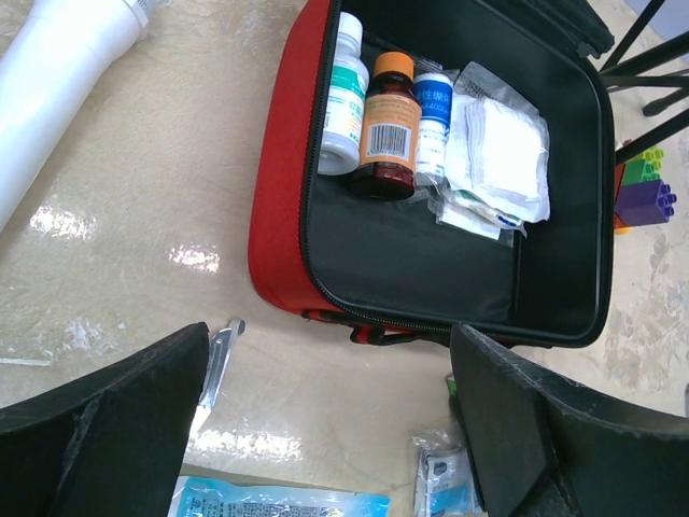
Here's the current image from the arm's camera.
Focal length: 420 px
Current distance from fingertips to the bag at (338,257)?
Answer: 5.8 inches
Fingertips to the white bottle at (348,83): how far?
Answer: 6.7 inches
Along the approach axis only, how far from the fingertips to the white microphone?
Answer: 5.1 inches
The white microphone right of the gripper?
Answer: no
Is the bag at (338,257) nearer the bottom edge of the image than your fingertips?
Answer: no
